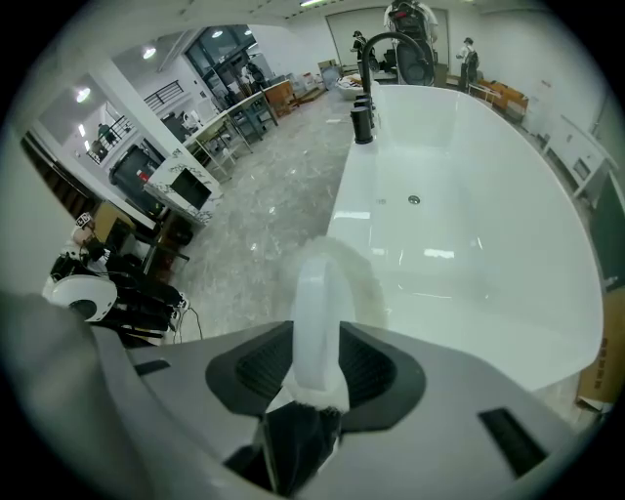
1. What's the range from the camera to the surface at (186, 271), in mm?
1261 millimetres
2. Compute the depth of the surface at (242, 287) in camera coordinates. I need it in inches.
36.7 inches
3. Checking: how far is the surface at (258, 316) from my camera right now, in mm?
807 millimetres
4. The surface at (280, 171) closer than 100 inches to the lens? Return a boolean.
true
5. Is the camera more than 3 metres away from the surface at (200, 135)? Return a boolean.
false
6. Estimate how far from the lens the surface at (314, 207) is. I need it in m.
1.032 metres
